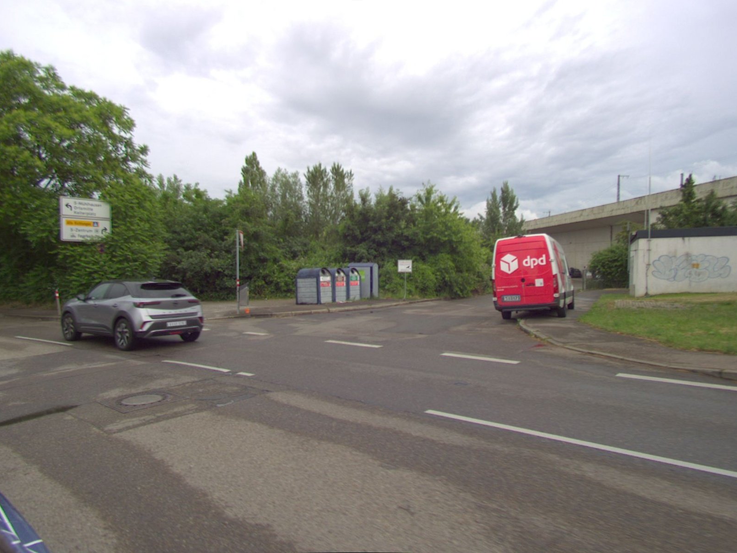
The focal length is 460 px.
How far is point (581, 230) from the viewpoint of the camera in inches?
3111

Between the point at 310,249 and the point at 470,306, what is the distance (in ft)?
44.8

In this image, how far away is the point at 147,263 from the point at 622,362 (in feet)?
62.3

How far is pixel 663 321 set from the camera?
11534 millimetres

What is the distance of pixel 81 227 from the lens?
19.7 metres

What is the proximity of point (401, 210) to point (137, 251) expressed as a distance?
55.4 ft

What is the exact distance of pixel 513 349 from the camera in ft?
31.2

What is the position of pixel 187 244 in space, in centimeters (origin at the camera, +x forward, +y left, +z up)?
(3037, 1204, 208)

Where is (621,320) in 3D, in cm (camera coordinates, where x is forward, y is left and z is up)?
(1233, -669, -112)

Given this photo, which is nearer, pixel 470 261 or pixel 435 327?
pixel 435 327

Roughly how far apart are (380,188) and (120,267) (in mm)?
19424

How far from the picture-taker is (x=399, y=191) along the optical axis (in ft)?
102

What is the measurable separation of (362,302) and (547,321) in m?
10.6

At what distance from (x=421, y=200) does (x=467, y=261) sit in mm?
4894

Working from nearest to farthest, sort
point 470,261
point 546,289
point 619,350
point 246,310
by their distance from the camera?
point 619,350 → point 546,289 → point 246,310 → point 470,261

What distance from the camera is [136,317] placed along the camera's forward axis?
9.28m

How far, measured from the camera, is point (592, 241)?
7606 cm

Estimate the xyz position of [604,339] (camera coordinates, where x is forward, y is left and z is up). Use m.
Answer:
(9.81, -4.98, -1.29)

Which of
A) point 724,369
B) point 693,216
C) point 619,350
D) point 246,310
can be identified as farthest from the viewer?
point 693,216

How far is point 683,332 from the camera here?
9687mm

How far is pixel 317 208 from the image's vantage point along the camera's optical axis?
34317 mm

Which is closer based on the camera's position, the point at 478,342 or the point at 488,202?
the point at 478,342

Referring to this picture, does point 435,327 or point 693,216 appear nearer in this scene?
point 435,327
